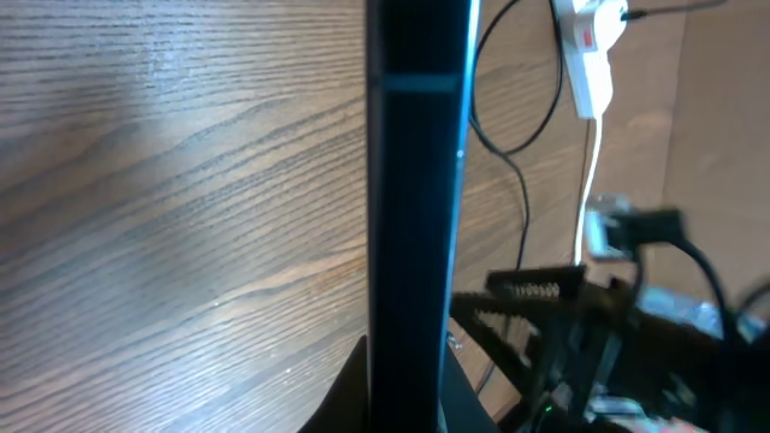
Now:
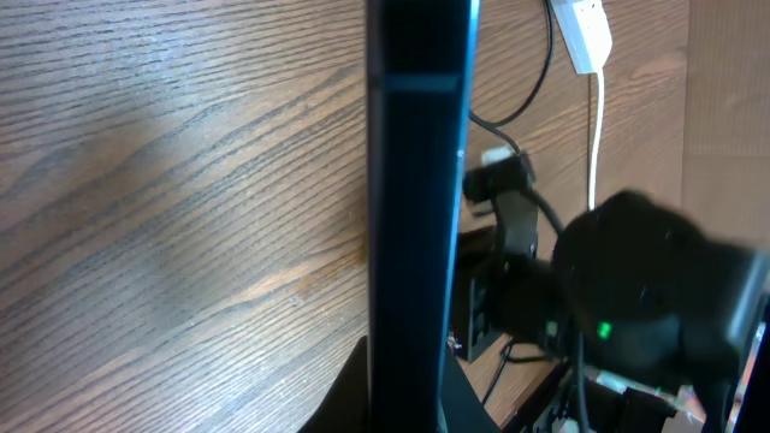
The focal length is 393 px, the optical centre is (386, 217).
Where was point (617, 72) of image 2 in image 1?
[613, 121]
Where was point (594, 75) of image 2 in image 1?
[593, 120]
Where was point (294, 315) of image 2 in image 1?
[307, 308]
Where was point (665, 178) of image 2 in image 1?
hidden
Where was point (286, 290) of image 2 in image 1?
[305, 283]
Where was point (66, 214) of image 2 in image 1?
[124, 184]
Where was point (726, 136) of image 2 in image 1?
[701, 191]
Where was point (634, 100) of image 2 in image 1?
[625, 148]
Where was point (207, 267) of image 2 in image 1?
[238, 251]
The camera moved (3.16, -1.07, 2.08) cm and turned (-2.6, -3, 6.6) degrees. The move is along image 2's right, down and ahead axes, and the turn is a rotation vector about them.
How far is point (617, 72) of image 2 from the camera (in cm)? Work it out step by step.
Same point in image 1: (613, 121)
Lens distortion: small
Corrected for the turn = (613, 121) rotated by (2.6, 3, -6.6) degrees = (630, 70)
Shift in x = 630 − 617 = 13 px
Pixels from centre = 630 − 386 = 244 px
Depth = (focal length × move right − pixels from centre × move ahead) / shift = (393 × 3.16 − 244 × 2.08) / 13 = (1241.88 − 507.52) / 13 = 734.36 / 13 = 56.5 cm
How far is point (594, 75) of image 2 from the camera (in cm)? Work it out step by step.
Same point in image 1: (593, 120)
Lens distortion: small
Corrected for the turn = (593, 120) rotated by (2.6, 3, -6.6) degrees = (609, 72)
Shift in x = 609 − 594 = 15 px
Pixels from centre = 609 − 386 = 223 px
Depth = (focal length × move right − pixels from centre × move ahead) / shift = (393 × 3.16 − 223 × 2.08) / 15 = (1241.88 − 463.84) / 15 = 778.04 / 15 = 51.9 cm
